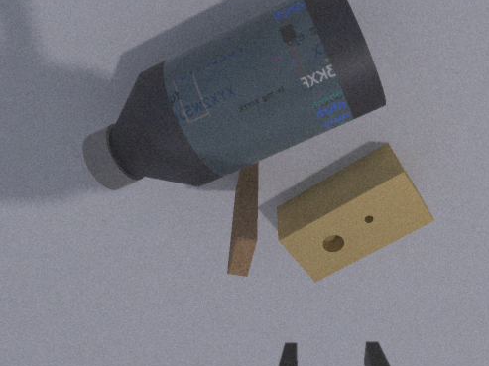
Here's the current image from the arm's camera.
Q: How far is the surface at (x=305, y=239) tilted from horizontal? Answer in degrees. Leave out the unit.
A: 0
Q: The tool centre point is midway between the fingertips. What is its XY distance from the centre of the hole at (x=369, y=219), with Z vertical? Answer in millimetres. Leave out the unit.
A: 49
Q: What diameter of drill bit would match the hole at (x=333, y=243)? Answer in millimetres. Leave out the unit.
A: 12
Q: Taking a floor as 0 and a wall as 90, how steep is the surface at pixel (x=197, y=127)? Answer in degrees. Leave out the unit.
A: 10
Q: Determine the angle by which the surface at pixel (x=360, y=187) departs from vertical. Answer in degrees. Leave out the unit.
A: 1
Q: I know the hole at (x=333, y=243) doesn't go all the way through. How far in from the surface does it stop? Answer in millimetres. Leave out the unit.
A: 9
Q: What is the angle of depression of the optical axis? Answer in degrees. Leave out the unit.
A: 58
